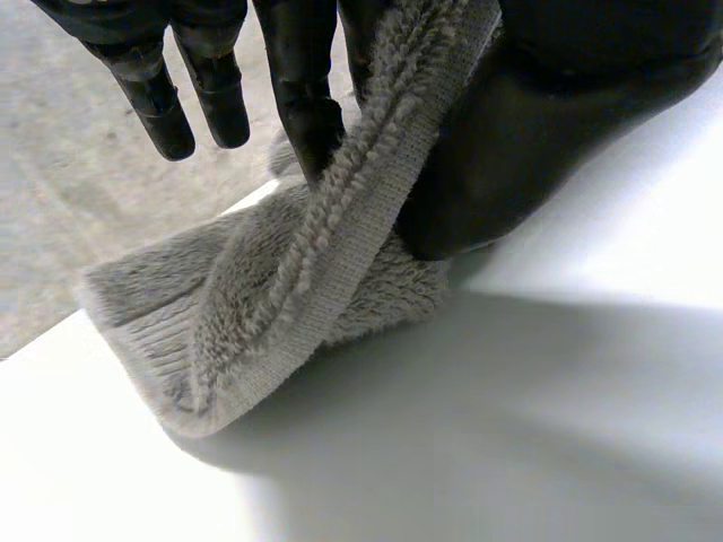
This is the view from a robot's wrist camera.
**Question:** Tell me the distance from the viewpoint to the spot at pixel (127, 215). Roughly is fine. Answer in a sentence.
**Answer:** In this image, the depth of the spot at pixel (127, 215) is roughly 0.56 m.

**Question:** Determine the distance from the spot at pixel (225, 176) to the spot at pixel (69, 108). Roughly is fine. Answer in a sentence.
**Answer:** The actual distance between the spot at pixel (225, 176) and the spot at pixel (69, 108) is close to 0.20 m.

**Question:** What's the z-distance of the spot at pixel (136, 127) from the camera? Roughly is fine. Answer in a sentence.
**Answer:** The spot at pixel (136, 127) appears at a camera distance of 0.56 m.

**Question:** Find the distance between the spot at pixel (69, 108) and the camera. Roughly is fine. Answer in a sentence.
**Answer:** Relative to the camera, the spot at pixel (69, 108) sits at a depth of 0.52 m.

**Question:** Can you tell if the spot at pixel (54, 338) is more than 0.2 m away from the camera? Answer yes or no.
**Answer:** Yes.

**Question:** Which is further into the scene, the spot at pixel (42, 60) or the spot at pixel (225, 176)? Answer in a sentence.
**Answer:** Out of the spot at pixel (42, 60) and the spot at pixel (225, 176), the one further from the camera is the spot at pixel (225, 176).

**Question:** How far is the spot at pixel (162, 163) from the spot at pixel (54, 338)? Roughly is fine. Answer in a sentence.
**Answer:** The spot at pixel (162, 163) and the spot at pixel (54, 338) sit about 0.25 m from each other.

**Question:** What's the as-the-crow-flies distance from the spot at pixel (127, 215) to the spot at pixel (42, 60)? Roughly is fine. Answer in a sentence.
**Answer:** In the real scene, the spot at pixel (127, 215) and the spot at pixel (42, 60) are separated by 0.19 m, point to point.

